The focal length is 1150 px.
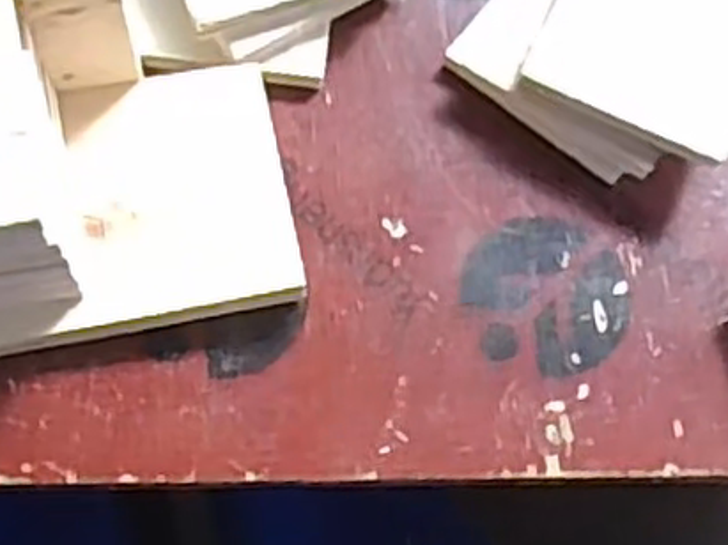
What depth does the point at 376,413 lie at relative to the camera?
1.475 feet

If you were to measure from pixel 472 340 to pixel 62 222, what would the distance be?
0.557 feet

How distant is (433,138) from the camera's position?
494mm

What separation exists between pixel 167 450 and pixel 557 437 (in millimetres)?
153

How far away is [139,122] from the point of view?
47.1cm

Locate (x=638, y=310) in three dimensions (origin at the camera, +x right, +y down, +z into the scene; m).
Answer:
(0.112, 0.016, 0.474)

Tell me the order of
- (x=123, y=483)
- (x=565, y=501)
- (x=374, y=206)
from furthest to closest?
(x=565, y=501) > (x=374, y=206) > (x=123, y=483)

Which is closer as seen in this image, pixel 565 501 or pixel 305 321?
pixel 305 321

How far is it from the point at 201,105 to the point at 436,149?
0.10m

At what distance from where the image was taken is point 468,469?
0.45 metres

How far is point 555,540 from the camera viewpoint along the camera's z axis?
976 millimetres

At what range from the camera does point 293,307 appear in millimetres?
464

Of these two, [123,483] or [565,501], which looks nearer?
[123,483]

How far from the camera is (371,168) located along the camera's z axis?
488 mm

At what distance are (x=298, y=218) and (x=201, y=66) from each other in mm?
77

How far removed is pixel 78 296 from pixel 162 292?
1.28 inches

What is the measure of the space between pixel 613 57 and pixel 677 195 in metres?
0.06

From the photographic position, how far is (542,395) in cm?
45.9

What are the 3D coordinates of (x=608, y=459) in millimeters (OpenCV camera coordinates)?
(96, 74, 452)

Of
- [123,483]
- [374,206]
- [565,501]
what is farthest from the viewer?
[565,501]

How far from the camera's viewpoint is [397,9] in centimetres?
51.4

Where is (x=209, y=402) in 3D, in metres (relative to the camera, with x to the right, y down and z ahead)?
(-0.060, 0.051, 0.445)

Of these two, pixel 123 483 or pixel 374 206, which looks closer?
pixel 123 483
